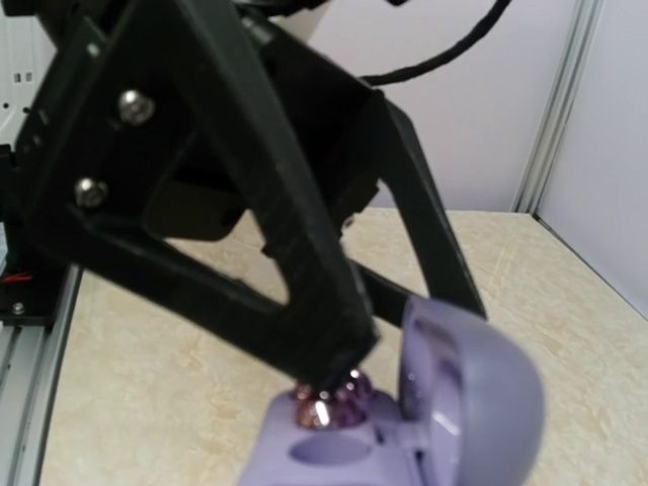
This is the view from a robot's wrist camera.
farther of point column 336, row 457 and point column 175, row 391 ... point column 175, row 391
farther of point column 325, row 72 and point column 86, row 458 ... point column 86, row 458
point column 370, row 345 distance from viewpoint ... 83 mm
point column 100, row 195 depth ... 103 mm
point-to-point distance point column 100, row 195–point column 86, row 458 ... 322 mm
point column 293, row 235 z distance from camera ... 86 mm
